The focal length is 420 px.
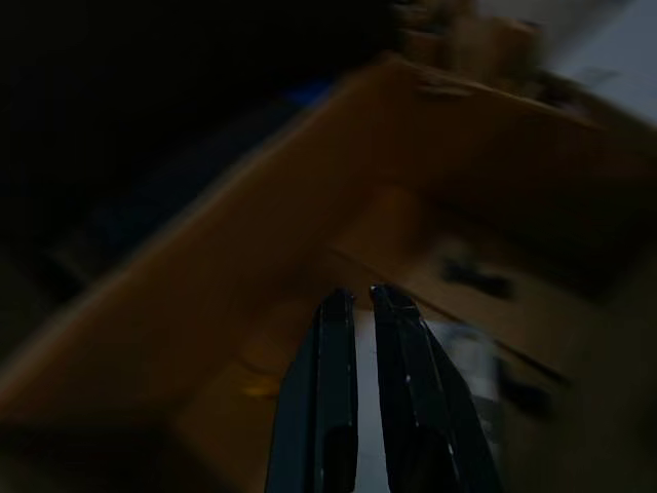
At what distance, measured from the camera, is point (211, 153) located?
373 millimetres

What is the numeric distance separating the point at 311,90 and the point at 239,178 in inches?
5.29

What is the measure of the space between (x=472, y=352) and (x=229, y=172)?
277mm

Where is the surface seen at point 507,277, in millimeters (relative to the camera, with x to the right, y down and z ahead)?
(190, 35, 452)

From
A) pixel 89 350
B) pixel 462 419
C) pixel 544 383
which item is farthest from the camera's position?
pixel 544 383

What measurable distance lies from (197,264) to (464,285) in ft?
0.914

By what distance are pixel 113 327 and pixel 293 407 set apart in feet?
0.831

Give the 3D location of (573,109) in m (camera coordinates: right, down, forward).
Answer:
(0.209, -0.118, 0.360)

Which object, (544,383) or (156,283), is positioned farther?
(544,383)

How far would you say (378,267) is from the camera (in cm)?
47.3

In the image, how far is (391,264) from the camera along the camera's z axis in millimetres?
474

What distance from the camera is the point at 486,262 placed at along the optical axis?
18.35 inches

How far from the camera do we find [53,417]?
0.268 meters

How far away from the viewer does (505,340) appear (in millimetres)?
408

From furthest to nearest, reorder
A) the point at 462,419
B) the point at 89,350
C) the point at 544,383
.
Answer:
1. the point at 544,383
2. the point at 89,350
3. the point at 462,419

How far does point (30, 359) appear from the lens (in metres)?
0.247

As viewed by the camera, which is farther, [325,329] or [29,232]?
[29,232]

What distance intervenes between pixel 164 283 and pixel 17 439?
0.123m

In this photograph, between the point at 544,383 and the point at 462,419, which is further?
the point at 544,383

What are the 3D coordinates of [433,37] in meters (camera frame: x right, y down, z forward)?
(0.233, -0.481, 0.960)

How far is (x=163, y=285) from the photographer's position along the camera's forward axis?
11.86 inches

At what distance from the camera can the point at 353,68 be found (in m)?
0.418

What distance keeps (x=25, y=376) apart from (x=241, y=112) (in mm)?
260
